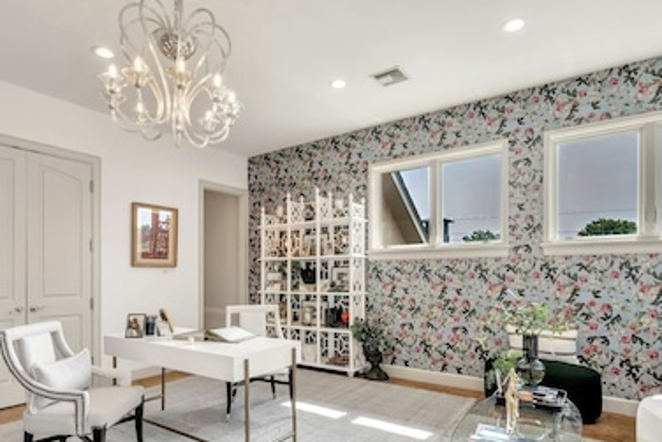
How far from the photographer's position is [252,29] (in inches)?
119

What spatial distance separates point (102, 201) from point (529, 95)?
170 inches

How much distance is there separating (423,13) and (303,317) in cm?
338

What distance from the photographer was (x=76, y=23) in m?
2.90

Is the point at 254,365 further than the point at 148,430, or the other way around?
the point at 148,430

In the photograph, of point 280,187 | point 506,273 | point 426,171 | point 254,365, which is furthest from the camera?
point 280,187

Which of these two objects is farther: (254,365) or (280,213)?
(280,213)

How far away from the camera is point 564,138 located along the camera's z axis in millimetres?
4030

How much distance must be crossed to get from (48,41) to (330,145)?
10.1 feet

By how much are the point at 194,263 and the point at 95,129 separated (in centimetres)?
184

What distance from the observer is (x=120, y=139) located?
4485mm

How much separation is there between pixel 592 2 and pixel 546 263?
79.9 inches

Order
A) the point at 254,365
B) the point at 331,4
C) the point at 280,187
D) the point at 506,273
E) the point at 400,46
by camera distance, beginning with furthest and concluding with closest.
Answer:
1. the point at 280,187
2. the point at 506,273
3. the point at 400,46
4. the point at 331,4
5. the point at 254,365

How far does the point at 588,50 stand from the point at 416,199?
6.62 ft

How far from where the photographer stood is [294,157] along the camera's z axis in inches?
222

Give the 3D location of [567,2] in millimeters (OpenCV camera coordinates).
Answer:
(1461, -1322, 2910)

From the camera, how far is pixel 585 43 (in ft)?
11.2

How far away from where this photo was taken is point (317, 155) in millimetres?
5457

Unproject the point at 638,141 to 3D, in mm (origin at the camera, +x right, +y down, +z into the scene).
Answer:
(2582, -621, 3808)

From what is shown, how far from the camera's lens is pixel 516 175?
164 inches

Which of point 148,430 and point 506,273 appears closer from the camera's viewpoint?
point 148,430

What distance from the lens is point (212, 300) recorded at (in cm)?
610

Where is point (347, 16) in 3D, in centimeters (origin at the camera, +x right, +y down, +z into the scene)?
(9, -131, 295)
